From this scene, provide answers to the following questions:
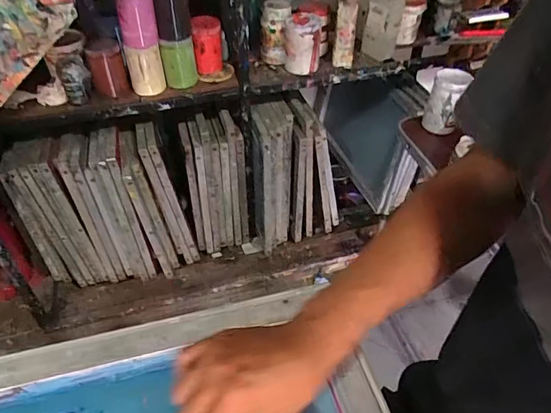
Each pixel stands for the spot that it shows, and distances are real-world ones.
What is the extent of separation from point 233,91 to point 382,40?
1.664 feet

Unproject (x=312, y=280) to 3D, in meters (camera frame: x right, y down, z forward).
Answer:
(0.144, 0.291, 1.737)

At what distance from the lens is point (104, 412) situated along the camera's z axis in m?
0.449

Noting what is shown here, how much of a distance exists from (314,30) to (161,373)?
1106mm

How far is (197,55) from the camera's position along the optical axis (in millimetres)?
1333

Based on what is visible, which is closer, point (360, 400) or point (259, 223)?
point (360, 400)

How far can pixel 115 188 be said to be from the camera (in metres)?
1.327

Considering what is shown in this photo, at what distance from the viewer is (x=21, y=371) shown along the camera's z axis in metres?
0.455

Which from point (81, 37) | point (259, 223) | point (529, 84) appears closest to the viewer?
point (529, 84)

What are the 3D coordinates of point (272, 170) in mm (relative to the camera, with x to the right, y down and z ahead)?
(-10, -118, 1451)

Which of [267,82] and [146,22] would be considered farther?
[267,82]

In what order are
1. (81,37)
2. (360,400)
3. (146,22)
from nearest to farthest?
(360,400)
(146,22)
(81,37)

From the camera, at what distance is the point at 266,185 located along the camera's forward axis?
1463 millimetres

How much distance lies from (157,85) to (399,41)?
83.1cm

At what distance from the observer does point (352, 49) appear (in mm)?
1372

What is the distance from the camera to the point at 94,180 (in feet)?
4.321

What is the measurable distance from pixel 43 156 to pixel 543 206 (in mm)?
1405

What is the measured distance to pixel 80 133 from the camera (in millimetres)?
1358

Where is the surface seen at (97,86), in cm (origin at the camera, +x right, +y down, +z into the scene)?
(-50.0, -33.8, 124.6)

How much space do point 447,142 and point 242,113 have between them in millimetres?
621

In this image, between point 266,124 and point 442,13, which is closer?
point 266,124

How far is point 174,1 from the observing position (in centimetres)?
113.1

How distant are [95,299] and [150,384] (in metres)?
1.232
